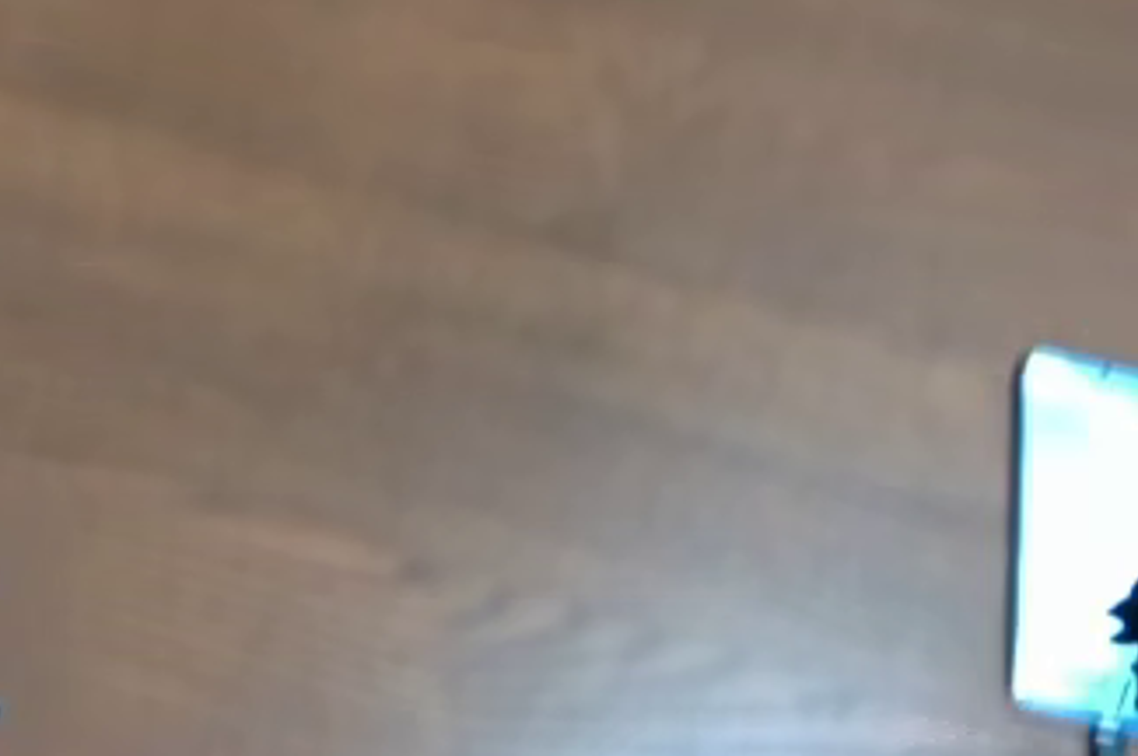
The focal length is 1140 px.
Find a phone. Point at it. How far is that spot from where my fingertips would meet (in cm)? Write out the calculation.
Where the fingertips would meet: pixel (520, 625), depth ≈ 9.5 cm
Phone: pixel (1108, 498), depth ≈ 49.3 cm
Forward = object depth - fingertip depth = 49.3 - 9.5 = 39.8 cm
Right of the fingertips ≈ 25.2 cm
Down from the fingertips ≈ 8.6 cm
Distance = √(forward² + right² + down²) = √(39.8² + 25.2² + 8.6²) = 47.9 cm
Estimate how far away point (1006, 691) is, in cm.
45.1
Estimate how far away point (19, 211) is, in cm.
54.8
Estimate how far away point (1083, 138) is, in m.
0.611
